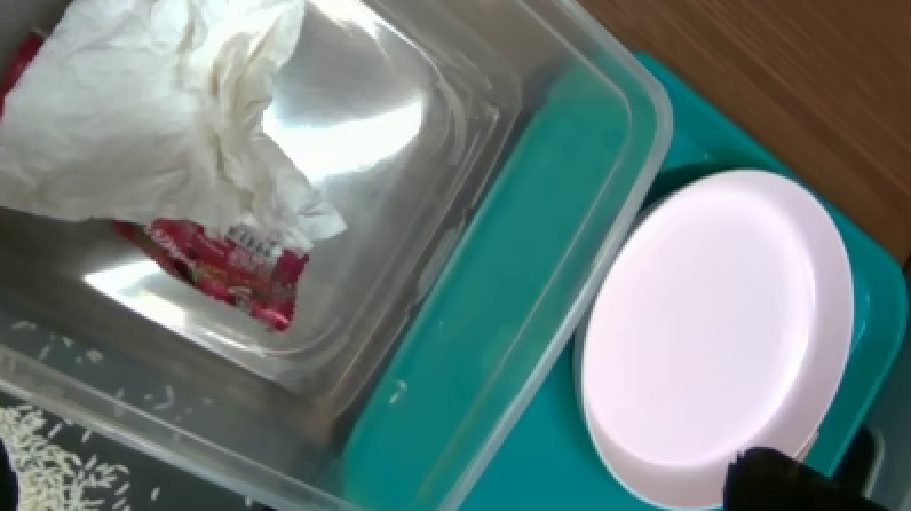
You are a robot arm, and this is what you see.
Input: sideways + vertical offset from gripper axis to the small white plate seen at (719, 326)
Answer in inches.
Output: 7.6 right, 6.6 down
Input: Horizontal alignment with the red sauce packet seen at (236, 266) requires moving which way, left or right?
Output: left
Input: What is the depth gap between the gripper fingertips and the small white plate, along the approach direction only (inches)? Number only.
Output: 10.8
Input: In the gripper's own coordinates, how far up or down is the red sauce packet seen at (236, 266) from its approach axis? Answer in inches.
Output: 2.6 down
